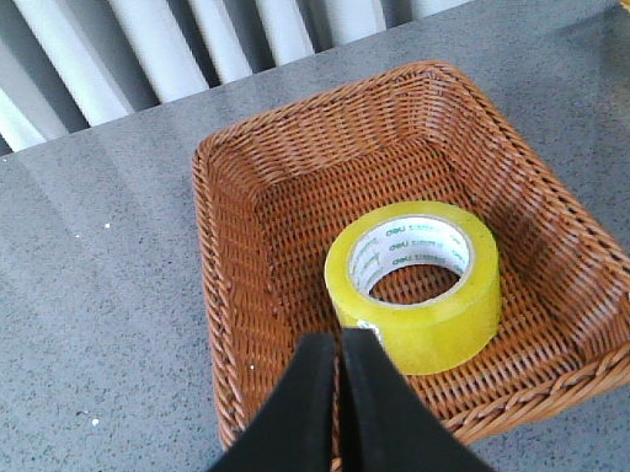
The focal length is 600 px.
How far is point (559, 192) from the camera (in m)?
0.389
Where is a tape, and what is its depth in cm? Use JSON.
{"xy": [430, 336], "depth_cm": 34.2}
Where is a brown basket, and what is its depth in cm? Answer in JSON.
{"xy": [407, 133], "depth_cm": 54.5}
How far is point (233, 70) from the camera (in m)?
0.719
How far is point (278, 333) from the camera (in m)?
0.410
